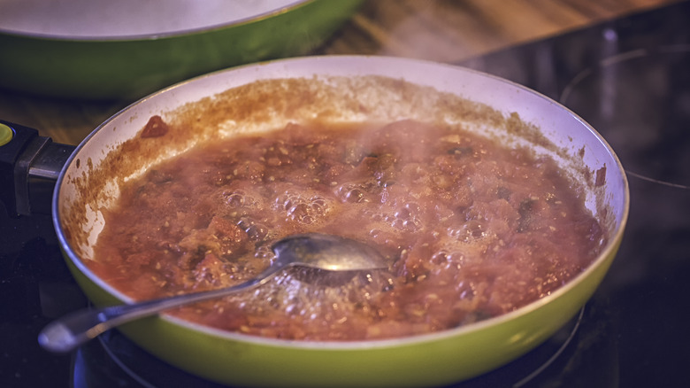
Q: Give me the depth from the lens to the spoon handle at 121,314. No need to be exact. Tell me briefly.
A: Around 39 cm.
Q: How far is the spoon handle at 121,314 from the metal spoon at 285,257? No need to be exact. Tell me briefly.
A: Close to 10 cm.
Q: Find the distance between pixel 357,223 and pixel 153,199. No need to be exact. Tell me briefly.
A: Just about 12 cm.
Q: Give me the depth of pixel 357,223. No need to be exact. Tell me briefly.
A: Close to 52 cm.
